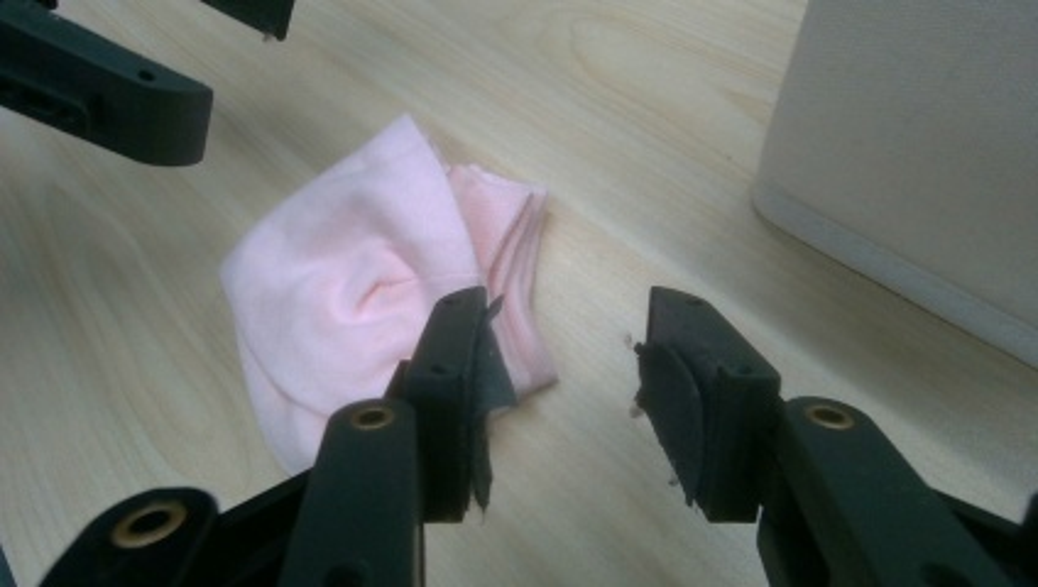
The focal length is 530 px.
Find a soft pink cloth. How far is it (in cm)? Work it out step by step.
Location: (402, 231)
Edge pixels: (238, 333), (539, 229)
Apparent span = sqrt((539 - 238)^2 + (333 - 229)^2) = 318 px
Real span: about 10.1 cm
Distance = focal length * real span / apparent span = 530 * 10.1 / 318 = 16.8 cm
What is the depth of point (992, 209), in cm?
10.7
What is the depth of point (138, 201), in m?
0.211
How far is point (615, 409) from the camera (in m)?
0.140
